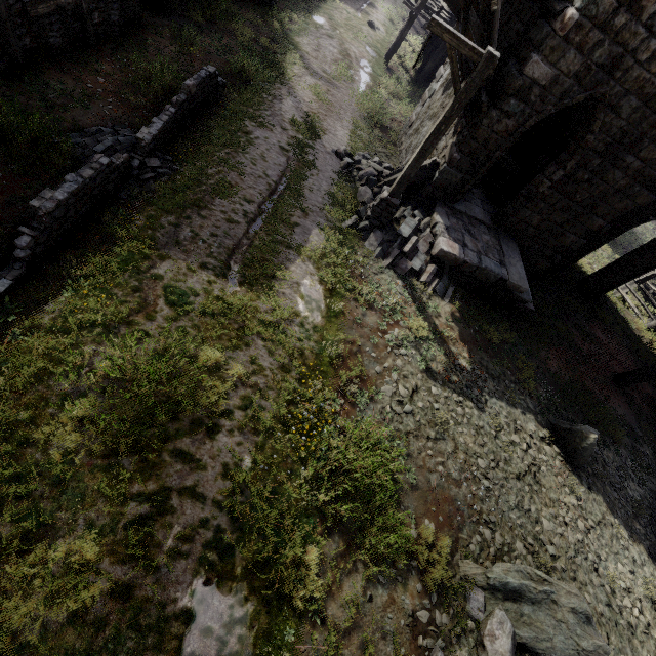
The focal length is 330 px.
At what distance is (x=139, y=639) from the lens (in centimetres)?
350

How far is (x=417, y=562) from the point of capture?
5.21m

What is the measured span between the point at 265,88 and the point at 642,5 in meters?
10.2

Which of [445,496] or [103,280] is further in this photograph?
[445,496]

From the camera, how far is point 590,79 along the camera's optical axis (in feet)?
25.2

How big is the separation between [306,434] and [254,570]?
2008 mm

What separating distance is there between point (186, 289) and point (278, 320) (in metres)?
1.81

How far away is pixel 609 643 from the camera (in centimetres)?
615

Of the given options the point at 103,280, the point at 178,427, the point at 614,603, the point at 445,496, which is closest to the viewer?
the point at 178,427

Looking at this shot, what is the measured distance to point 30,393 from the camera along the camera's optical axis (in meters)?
4.27

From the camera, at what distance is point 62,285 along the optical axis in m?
5.23

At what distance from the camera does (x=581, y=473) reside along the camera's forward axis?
843 centimetres

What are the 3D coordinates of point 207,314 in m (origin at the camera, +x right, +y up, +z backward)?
(-2.21, 0.25, -6.02)

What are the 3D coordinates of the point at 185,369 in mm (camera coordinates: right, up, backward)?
(-2295, -666, -5266)

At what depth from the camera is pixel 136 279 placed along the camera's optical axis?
5758 millimetres

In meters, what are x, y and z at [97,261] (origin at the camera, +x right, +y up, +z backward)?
(-3.98, 1.14, -5.67)

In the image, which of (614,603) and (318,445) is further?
(614,603)

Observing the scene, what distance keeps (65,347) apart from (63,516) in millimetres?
2236

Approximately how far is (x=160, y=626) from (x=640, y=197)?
1475cm

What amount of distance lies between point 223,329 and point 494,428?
6.55 metres

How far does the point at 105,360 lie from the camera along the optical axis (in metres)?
4.56

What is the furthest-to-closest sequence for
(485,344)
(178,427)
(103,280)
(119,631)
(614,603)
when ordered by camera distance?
(485,344) → (614,603) → (103,280) → (178,427) → (119,631)

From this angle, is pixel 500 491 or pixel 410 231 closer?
pixel 500 491
